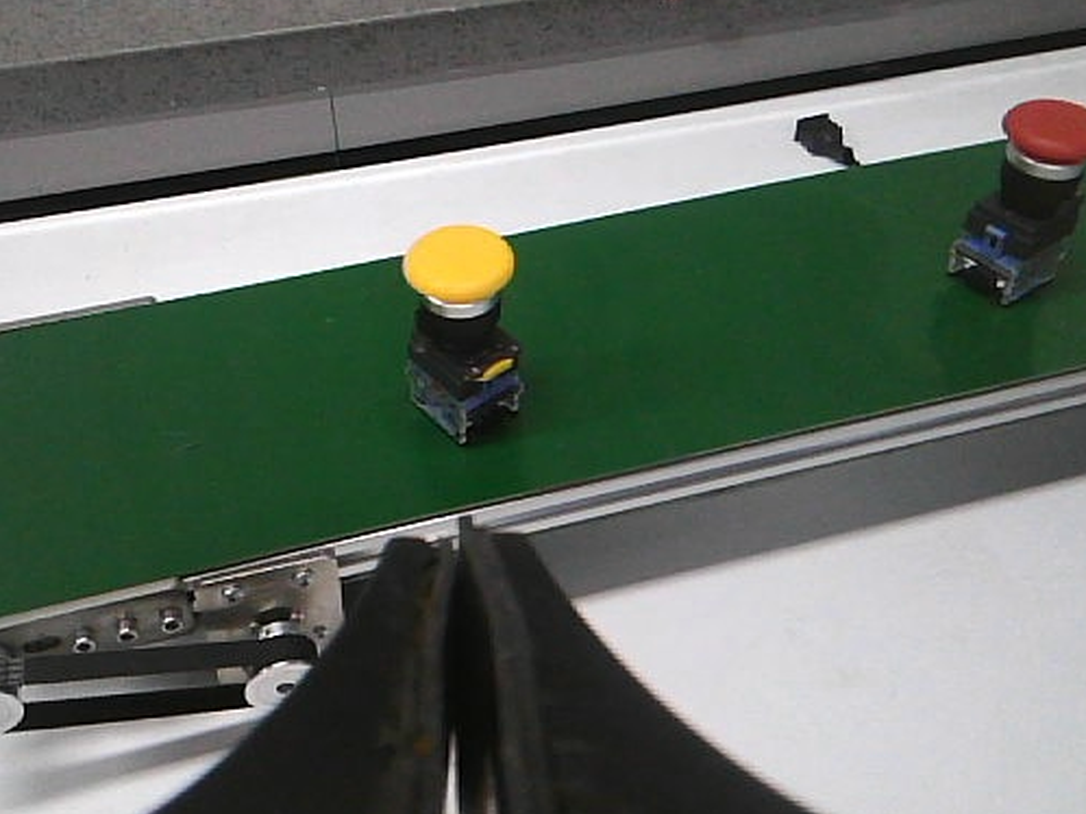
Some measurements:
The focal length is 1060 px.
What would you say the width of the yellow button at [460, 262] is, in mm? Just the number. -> 37
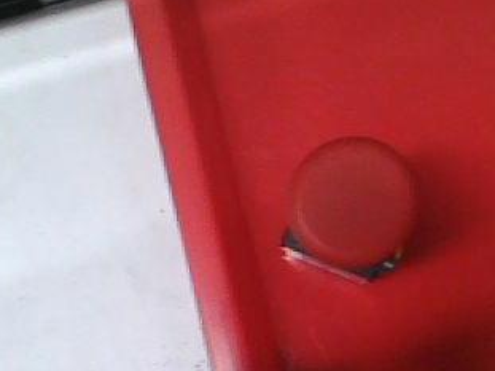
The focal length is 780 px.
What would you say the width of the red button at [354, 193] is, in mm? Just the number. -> 34
